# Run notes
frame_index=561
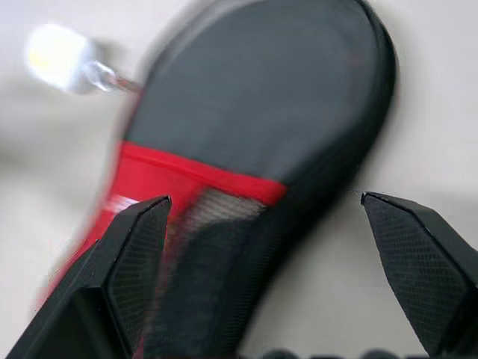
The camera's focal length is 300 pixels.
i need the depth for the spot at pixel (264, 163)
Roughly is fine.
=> 142 millimeters
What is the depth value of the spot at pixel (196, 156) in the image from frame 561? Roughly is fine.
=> 158 millimeters
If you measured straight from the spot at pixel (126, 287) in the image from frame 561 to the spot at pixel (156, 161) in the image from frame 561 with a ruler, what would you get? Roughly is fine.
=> 102 millimeters
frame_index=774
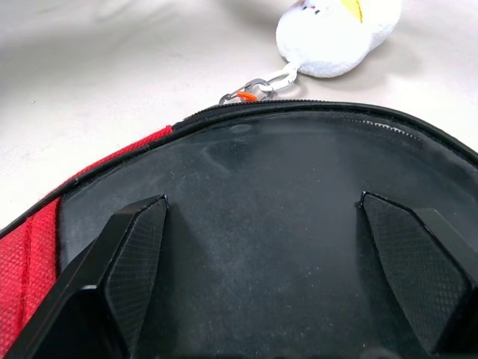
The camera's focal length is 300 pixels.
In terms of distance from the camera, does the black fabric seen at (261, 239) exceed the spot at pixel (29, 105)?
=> no
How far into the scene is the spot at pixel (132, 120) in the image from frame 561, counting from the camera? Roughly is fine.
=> 207 millimeters
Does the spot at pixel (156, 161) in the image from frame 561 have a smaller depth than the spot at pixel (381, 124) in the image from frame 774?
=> no
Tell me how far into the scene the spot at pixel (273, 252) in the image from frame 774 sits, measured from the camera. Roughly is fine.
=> 95 millimeters
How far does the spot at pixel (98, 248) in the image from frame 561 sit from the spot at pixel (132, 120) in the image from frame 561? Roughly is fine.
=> 158 millimeters
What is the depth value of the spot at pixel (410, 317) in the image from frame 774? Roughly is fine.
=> 74 millimeters
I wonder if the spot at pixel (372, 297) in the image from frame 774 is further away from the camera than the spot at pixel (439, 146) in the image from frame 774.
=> no
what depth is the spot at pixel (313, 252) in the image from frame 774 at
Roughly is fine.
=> 95 millimeters
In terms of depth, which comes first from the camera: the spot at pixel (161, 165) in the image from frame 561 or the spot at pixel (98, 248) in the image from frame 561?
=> the spot at pixel (98, 248) in the image from frame 561
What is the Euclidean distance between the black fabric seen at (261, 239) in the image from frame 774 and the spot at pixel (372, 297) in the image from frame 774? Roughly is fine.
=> 37 millimeters
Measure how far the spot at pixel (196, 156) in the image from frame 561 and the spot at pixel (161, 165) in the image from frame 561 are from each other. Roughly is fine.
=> 19 millimeters
